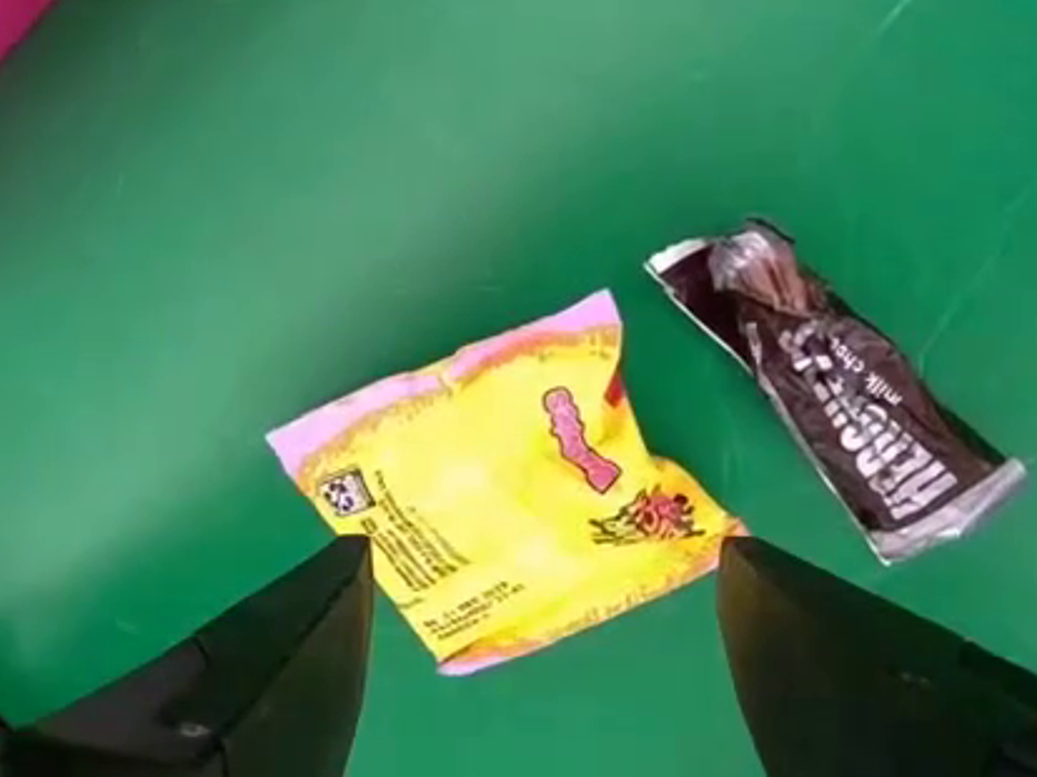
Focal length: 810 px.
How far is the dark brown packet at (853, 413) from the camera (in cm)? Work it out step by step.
Actual size ≈ 8.3 cm
Edges: (681, 242), (970, 530)
Size in pixels = √((970 − 681)² + (530 − 242)²) = 408 px
Depth = focal length × actual size ÷ size in pixels = 810 × 8.3 ÷ 408 = 16.5 cm
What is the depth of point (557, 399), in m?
0.15
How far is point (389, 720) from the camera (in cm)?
20.4
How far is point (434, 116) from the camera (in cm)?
16.7
